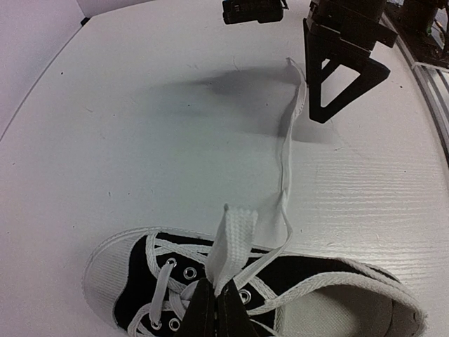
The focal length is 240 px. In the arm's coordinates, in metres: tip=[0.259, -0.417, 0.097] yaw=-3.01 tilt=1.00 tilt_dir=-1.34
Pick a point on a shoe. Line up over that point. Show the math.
Shoe: pixel (309, 305)
Where the gripper would land: (237, 289)
Error right in the picture: about 0.049 m
Error up in the picture: about -0.016 m
Picture right, in the arm's axes = (cos(yaw), sin(yaw)) = (cos(-3.01), sin(-3.01)) = (-0.991, -0.131)
Picture up, in the arm's axes = (-sin(yaw), cos(yaw)) = (0.131, -0.991)
Move = error right * picture right + error up * picture up = 0.049 * (-0.991, -0.131) + (-0.016) * (0.131, -0.991) = (-0.051, 0.009) m
Target = tip + move = (0.259, -0.417) + (-0.051, 0.009) = (0.208, -0.408) m
Distance to move = sqrt((-0.051)^2 + 0.009^2) = 0.052 m
Lined up before moving (within 0.02 m)? 0.052 >= 0.02, so no
